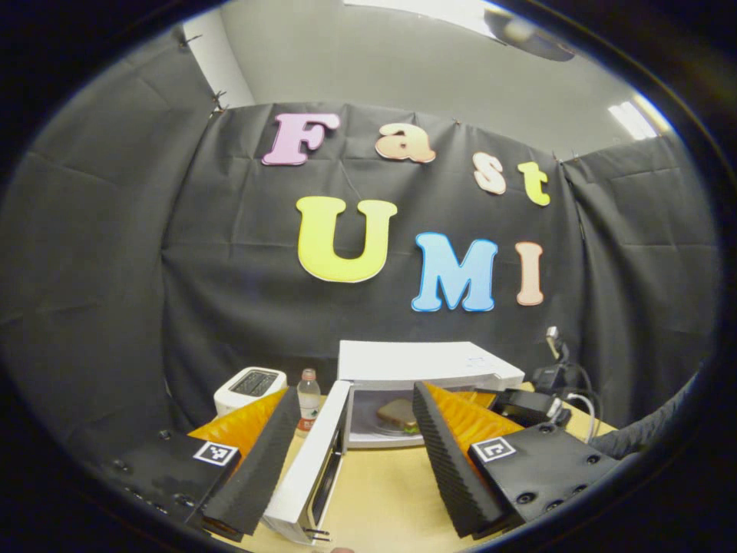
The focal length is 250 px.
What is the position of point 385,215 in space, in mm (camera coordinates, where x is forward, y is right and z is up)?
(870, 65, 253)

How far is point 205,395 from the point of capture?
2.295 feet

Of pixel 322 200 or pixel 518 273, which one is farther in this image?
pixel 518 273

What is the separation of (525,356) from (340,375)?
95.0cm

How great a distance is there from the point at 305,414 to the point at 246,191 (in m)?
0.844

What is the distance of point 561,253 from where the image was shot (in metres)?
1.001

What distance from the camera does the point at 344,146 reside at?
0.876 metres

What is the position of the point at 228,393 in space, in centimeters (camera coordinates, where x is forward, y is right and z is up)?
(42.2, -30.9, -29.7)

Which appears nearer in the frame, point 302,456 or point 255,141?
point 302,456

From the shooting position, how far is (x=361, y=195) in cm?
87.3

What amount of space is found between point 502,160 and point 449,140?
320mm

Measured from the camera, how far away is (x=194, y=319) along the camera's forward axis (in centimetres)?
69.5

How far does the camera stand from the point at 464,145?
0.970 meters

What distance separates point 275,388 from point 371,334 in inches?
16.59

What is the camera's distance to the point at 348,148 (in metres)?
0.879

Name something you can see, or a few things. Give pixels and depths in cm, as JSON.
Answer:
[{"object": "door", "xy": [313, 465], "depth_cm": 18.6}]

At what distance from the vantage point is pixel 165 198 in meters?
0.606

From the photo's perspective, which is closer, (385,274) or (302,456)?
(302,456)
